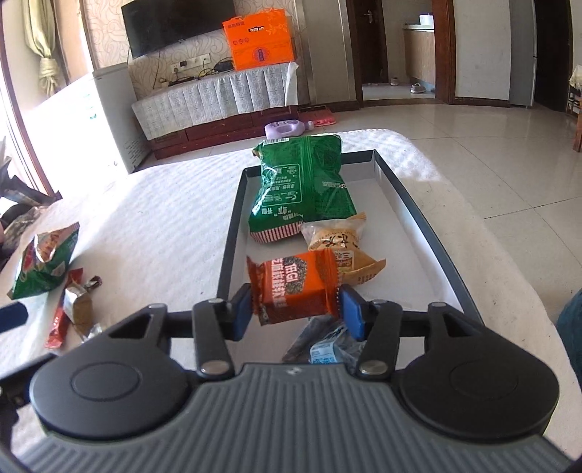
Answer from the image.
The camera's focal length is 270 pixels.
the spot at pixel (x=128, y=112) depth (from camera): 1.71 m.
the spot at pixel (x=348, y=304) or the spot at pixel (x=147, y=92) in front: The spot at pixel (x=348, y=304).
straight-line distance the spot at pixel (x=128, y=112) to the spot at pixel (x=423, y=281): 2.28 m.
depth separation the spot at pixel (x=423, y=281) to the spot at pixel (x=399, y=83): 2.77 m.
